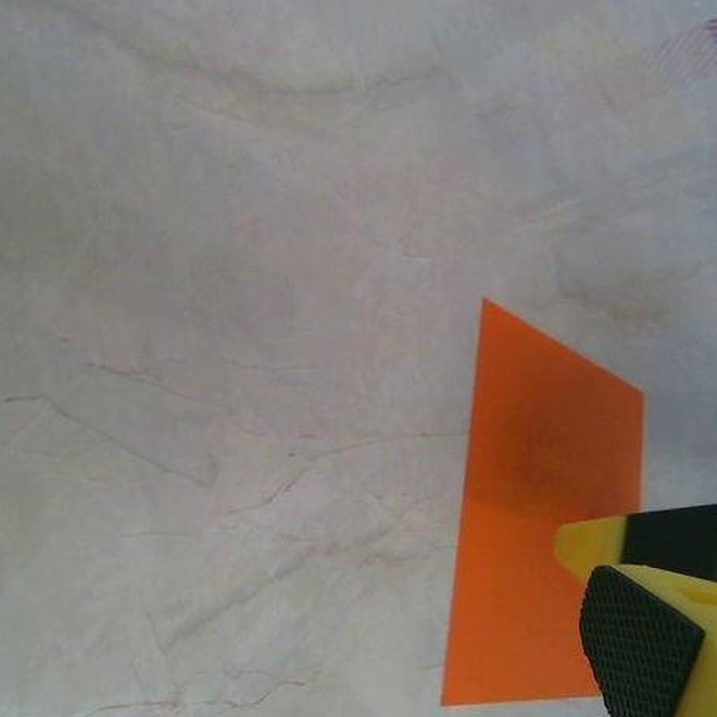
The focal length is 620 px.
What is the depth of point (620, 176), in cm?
42.4
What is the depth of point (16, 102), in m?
0.175
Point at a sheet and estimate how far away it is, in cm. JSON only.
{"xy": [543, 505], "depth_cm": 32.7}
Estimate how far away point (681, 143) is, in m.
0.504
